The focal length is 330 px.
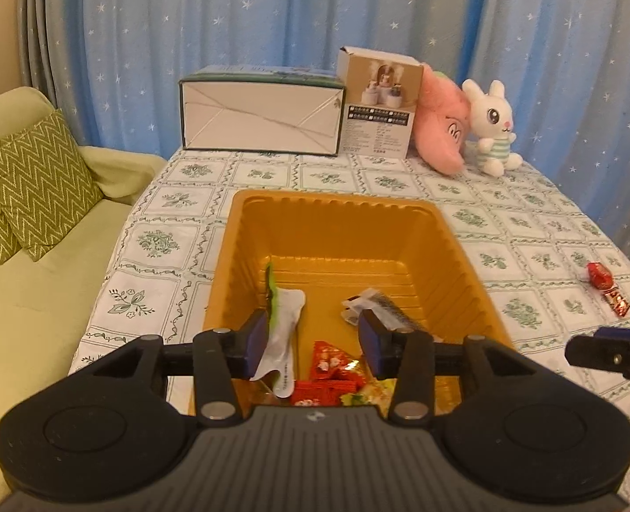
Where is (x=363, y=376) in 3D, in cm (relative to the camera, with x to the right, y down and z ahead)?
(3.5, 9.0, 23.2)

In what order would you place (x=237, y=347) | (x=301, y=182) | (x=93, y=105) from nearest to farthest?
(x=237, y=347)
(x=301, y=182)
(x=93, y=105)

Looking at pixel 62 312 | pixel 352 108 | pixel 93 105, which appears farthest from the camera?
pixel 93 105

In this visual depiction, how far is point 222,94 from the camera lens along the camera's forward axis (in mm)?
471

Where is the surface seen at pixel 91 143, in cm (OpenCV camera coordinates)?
(-87.5, -42.2, 101.3)

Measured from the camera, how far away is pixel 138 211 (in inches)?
14.82

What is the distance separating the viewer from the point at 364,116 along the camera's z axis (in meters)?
0.528

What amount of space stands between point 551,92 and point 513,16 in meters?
0.261

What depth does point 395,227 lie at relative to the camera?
1.117 ft

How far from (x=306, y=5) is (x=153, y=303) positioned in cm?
81.5

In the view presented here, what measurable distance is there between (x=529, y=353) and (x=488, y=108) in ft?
1.483

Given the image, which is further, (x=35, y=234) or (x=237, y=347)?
(x=35, y=234)

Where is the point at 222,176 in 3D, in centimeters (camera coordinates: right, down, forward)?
(-13.5, -11.4, 45.9)

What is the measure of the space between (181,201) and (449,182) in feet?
1.410

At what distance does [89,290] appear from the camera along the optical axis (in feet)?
2.229

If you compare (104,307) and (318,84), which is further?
(318,84)

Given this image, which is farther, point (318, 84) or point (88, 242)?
point (88, 242)

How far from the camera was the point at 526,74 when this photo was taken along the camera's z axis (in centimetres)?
61.0

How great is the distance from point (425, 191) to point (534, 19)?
0.586m

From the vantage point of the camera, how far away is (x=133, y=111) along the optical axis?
93.0cm

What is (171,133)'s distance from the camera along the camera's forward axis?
97.0cm

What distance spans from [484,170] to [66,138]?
1202 mm

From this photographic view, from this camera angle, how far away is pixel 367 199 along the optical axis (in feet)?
1.085
